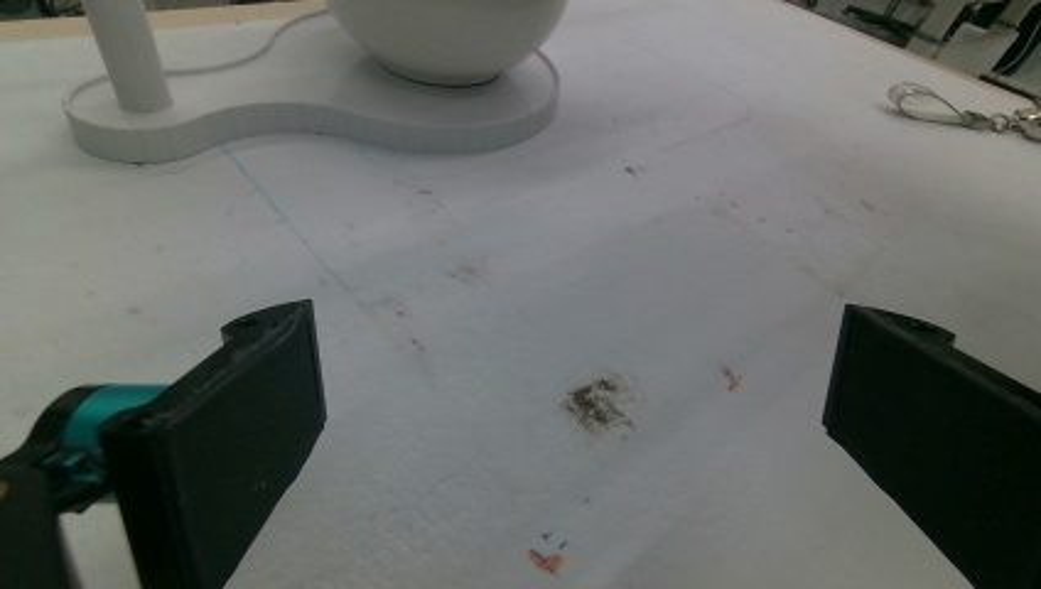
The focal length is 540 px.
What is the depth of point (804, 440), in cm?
18.4
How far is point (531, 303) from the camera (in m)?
0.209
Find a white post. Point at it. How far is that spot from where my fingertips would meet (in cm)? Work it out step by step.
Where the fingertips would meet: at (566, 329), depth ~ 11.4 cm
White post: at (116, 47), depth ~ 21.4 cm
Forward = object depth - fingertip depth = 21.4 - 11.4 = 10.0 cm
Right of the fingertips ~ -17.3 cm
Down from the fingertips ~ -10.7 cm
Total distance = sqrt(forward**2 + right**2 + down**2) = sqrt(10.0**2 + (-17.3)**2 + (-10.7)**2) = 22.7 cm
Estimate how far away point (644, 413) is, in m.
0.181
